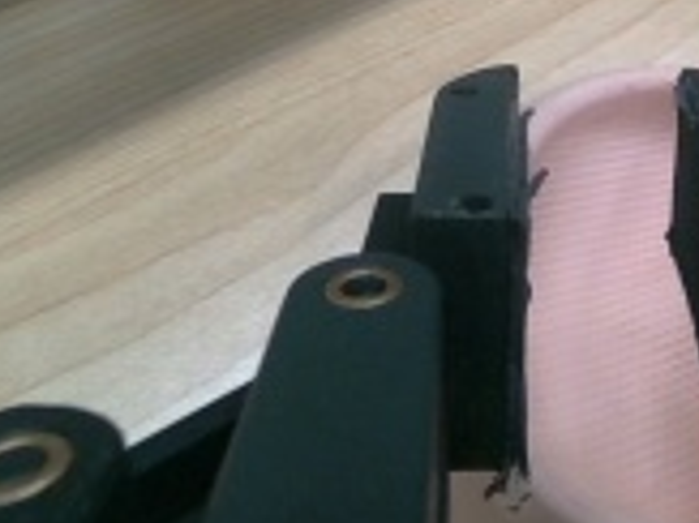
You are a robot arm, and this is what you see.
How far are the surface at (460, 203) and the surface at (75, 507) from each other? [centimetres]

Around 3.8 cm.

Depth reading at the surface at (75, 507)? [centimetres]

Around 6.3 cm.

quick check: the surface at (190, 229) or the surface at (460, 203) closer to cam?

I'd say the surface at (460, 203).

For the surface at (220, 220) and the surface at (546, 160), whose distance to the camera is larger?

That's the surface at (220, 220).

Estimate the distance that separates the surface at (190, 229) and the surface at (220, 220). [centimetres]

About 0.6 cm, straight-line.

Depth-wise, which is further back, the surface at (340, 177) or the surface at (666, 126)?

Looks like the surface at (340, 177).

What is the direct line distance between the surface at (666, 126) and the surface at (546, 160)? [centimetres]

approx 2.9 cm

